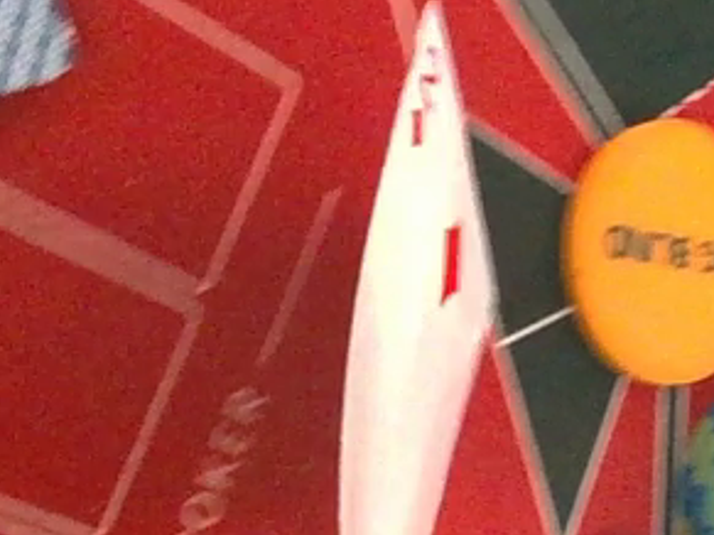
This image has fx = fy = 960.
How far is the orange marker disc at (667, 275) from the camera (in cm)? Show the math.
True size ≈ 4.8 cm
Edges: (667, 119), (667, 384)
Apparent size = 384 - 119 = 265 px
Depth = focal length · true size / apparent size = 960 · 4.8 / 265 = 17.4 cm
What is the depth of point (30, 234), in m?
0.13
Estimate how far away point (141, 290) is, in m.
0.14
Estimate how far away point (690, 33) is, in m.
0.18
